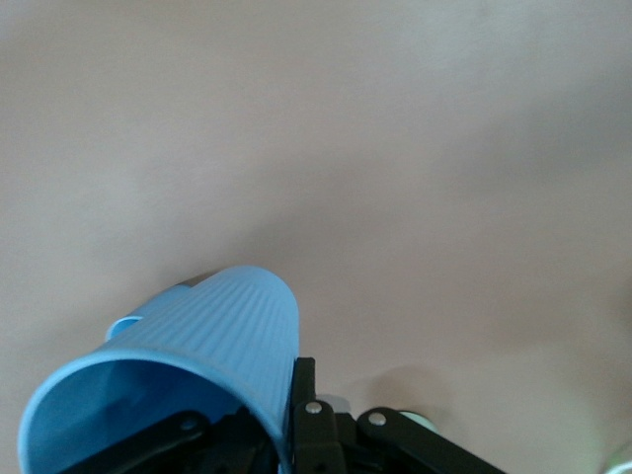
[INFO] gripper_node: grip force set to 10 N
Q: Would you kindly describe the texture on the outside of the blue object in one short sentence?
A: It has parallel raised ridges running along its side.
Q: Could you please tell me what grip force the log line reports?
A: The log line reports a grip force of 10 N.
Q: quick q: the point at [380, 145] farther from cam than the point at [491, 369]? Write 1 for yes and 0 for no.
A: 0
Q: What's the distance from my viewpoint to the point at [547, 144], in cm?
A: Somewhere near 39.7 cm.
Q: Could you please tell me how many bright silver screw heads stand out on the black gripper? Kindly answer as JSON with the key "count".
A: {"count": 2}
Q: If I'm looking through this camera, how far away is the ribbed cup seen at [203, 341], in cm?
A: I'd estimate 11.4 cm.
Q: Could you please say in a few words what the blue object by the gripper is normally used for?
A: Holding drinks
